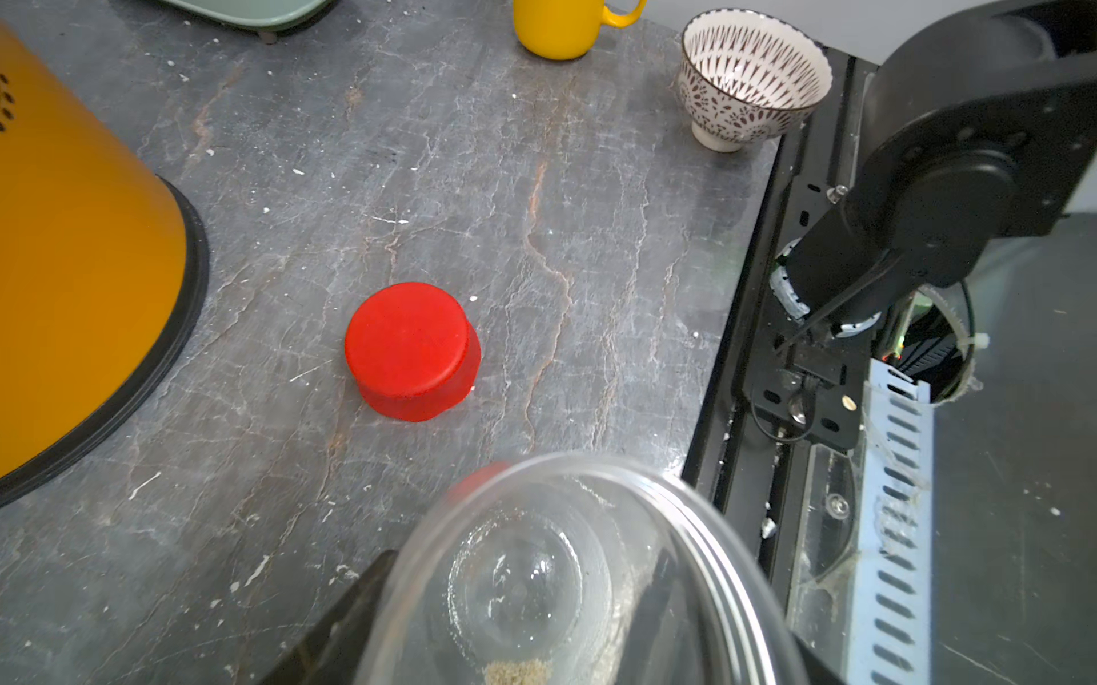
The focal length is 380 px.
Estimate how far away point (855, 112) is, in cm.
36.0
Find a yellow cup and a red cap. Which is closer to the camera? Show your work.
Yellow cup: pixel (558, 28), depth ~ 33.0 cm
Red cap: pixel (412, 350), depth ~ 20.1 cm
Depths: 20.1 < 33.0
Answer: red cap
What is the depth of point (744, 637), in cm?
6.6
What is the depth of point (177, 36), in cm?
33.1
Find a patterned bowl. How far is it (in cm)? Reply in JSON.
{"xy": [748, 113], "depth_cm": 26.5}
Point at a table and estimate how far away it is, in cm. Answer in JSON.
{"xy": [533, 206], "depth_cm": 28.7}
